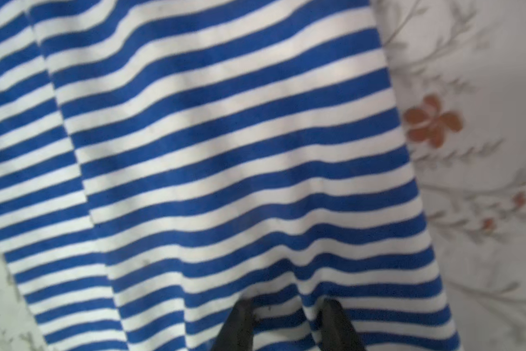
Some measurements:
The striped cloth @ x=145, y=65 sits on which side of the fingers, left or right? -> In this image, the striped cloth @ x=145, y=65 sits on the gripper's left.
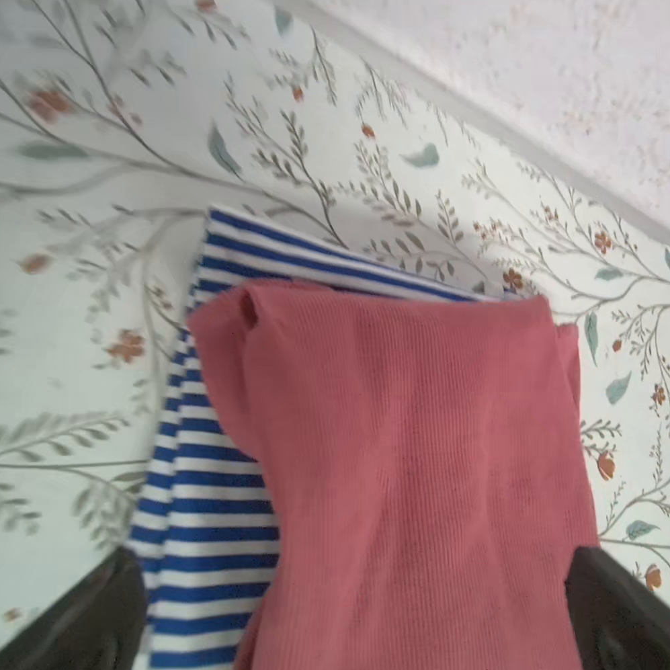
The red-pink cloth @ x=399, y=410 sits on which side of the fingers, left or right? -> In this image, the red-pink cloth @ x=399, y=410 sits on the gripper's right.
